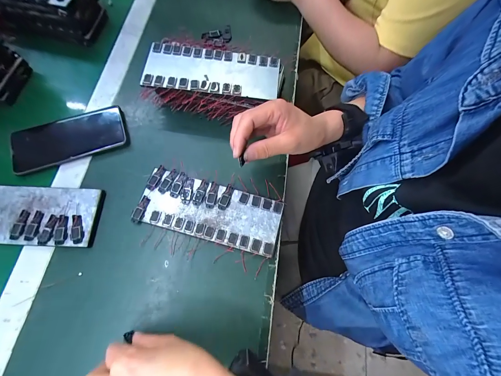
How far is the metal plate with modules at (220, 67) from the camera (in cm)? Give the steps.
Endpoints: (146, 62), (282, 78)
True size ≈ 21.0 cm
Apparent size = sqrt((282 - 146)^2 + (78 - 62)^2) = 137 px
Focal length ≈ 240 px
Depth = focal length * true size / apparent size = 240 * 21.0 / 137 = 36.8 cm
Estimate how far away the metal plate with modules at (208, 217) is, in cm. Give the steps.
Endpoints: (143, 192), (279, 229)
True size ≈ 20.3 cm
Apparent size = sqrt((279 - 143)^2 + (229 - 192)^2) = 141 px
Depth = focal length * true size / apparent size = 240 * 20.3 / 141 = 34.6 cm
